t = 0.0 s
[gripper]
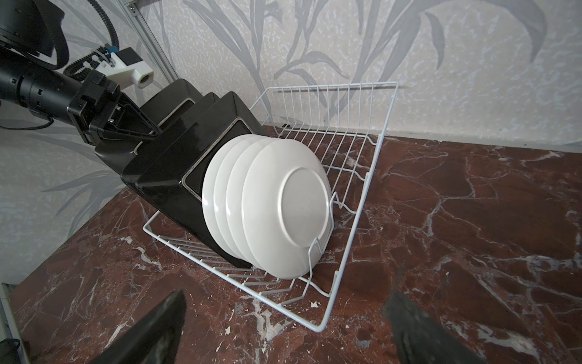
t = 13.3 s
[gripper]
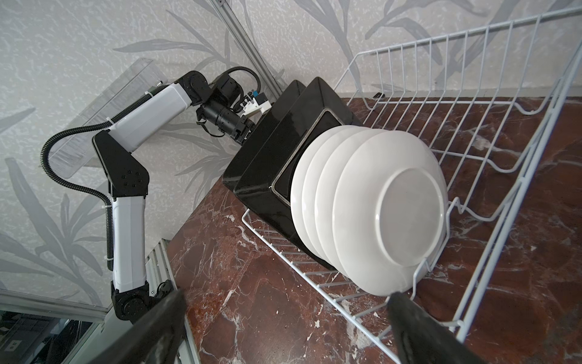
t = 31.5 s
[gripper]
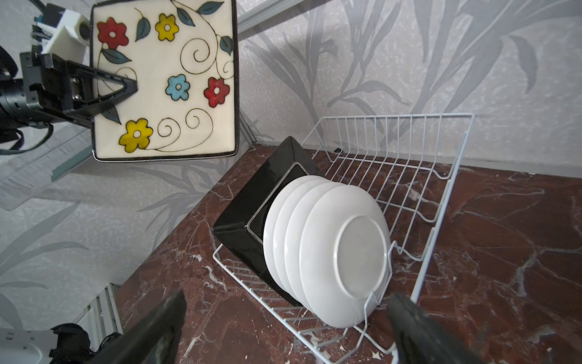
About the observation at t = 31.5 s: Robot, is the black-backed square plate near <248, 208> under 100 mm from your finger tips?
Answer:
No
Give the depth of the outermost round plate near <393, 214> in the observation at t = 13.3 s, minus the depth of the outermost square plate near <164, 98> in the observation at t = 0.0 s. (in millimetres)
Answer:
-122
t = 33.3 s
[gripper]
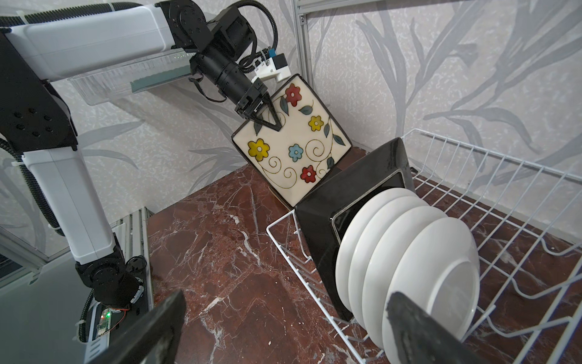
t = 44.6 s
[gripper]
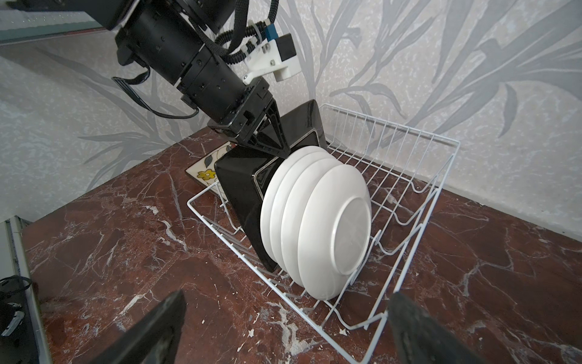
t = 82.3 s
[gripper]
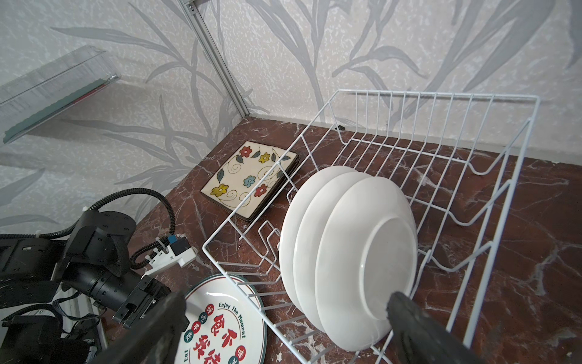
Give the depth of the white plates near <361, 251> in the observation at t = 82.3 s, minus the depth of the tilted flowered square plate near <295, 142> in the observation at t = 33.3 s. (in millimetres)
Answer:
-272
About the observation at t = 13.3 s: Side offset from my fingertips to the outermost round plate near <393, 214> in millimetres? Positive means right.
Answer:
132
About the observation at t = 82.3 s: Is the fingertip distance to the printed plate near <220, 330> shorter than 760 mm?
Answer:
Yes
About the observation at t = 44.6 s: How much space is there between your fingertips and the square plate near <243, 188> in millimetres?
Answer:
200
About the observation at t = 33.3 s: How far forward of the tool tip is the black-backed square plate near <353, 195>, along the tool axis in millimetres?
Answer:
185
